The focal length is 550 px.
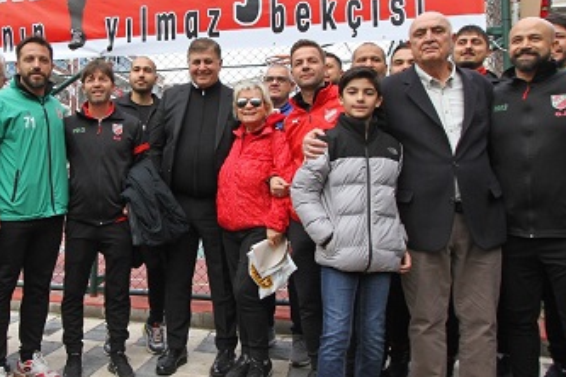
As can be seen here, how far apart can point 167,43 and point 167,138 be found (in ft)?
3.96

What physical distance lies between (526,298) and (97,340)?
9.56 ft

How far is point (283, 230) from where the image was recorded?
10.1ft

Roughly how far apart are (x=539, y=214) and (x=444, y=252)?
1.57 feet

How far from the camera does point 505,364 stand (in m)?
3.70

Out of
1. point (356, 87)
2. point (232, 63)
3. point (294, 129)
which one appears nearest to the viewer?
point (356, 87)

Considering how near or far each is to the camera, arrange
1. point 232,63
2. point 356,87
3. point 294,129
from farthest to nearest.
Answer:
point 232,63, point 294,129, point 356,87

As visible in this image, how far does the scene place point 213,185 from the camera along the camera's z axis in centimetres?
342

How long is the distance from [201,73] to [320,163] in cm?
119

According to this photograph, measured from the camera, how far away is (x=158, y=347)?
3982mm

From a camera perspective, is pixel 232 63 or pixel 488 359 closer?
pixel 488 359

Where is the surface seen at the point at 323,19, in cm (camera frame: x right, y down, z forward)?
(29, -127, 411)

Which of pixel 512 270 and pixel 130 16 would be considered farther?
pixel 130 16

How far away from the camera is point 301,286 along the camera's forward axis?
3.20 metres

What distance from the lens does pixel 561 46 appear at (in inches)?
138

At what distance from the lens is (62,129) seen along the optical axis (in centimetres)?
330

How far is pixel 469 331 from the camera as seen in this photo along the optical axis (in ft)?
9.78

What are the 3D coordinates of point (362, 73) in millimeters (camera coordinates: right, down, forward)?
(368, -555, 2682)

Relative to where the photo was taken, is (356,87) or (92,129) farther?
(92,129)

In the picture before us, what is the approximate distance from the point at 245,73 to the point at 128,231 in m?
1.67

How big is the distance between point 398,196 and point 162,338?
213 centimetres

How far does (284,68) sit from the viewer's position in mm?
3591

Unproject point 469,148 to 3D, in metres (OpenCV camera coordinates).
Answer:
(0.90, -0.21, 2.89)
